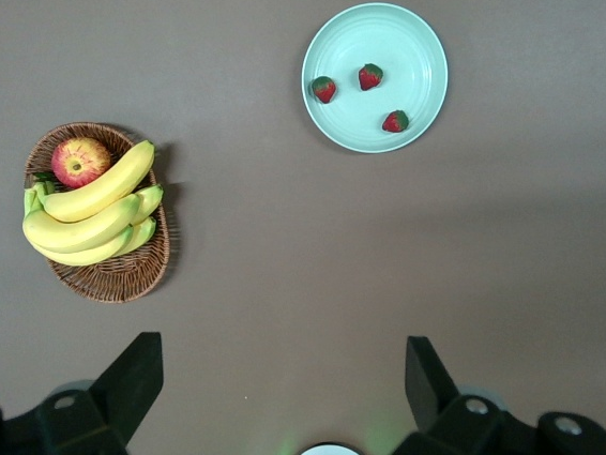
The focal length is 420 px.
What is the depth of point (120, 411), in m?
0.118
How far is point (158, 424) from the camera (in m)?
0.721
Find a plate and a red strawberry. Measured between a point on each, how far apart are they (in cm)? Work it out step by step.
Plate: at (384, 34), depth: about 57.0 cm
Red strawberry: at (369, 74), depth: about 55.4 cm
Offset in the image plane: about 6.4 cm
Depth offset = 57.0 - 55.4 = 1.6 cm
Straight-line distance = sqrt(offset in the image plane^2 + depth offset^2) = sqrt(6.4^2 + 1.6^2) = 6.6 cm
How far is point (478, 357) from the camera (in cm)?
66.3
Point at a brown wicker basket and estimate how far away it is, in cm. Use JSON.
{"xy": [116, 281], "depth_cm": 65.6}
